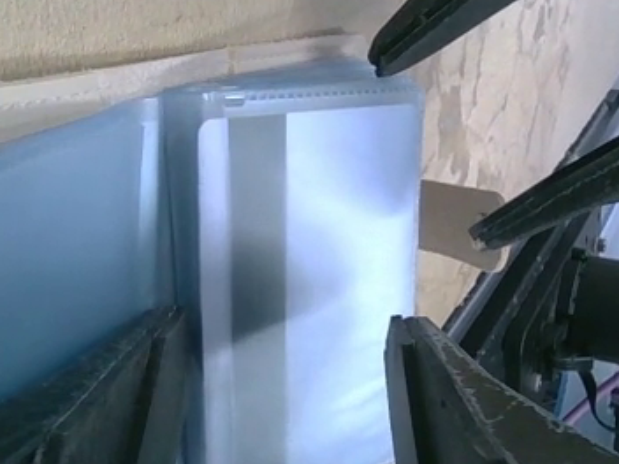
Tell me the distance from the viewpoint to the point at (109, 261).
A) 200 mm B) 129 mm C) 83 mm
-> B) 129 mm
What's the straight distance from the point at (196, 150) over to the point at (313, 315)?
A) 76 mm B) 119 mm C) 49 mm
-> C) 49 mm
camera to the point at (99, 326) distance pls
A) 256 mm B) 33 mm C) 129 mm D) 65 mm
-> C) 129 mm
Depth reading at the point at (21, 371)?
A) 115 mm B) 480 mm C) 235 mm
-> A) 115 mm
Which one is farther, camera-wise: the point at (27, 238) or the point at (196, 150)?
A) the point at (196, 150) B) the point at (27, 238)
-> A) the point at (196, 150)
What's the distance from my viewpoint to the point at (313, 315)?
A) 325 mm B) 165 mm
-> B) 165 mm
What's the distance from my viewpoint to the point at (101, 97)?
A) 620 mm B) 1341 mm C) 287 mm D) 133 mm
-> D) 133 mm
